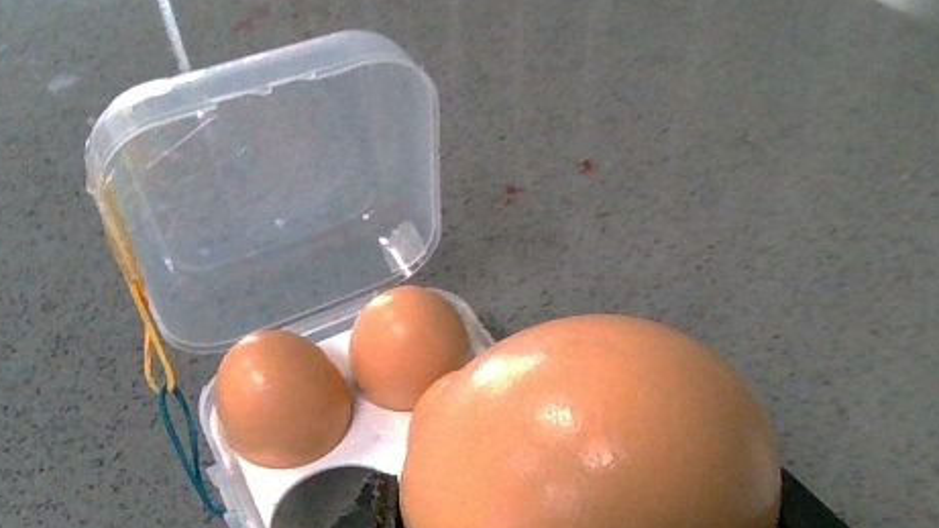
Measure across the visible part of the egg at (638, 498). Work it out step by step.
Actual size ≈ 4.1 cm
Edges: (402, 498), (779, 498)
Size in pixels = 779 - 402 = 377 px
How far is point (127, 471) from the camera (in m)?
0.294
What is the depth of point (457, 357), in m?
0.273
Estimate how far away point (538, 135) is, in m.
0.449
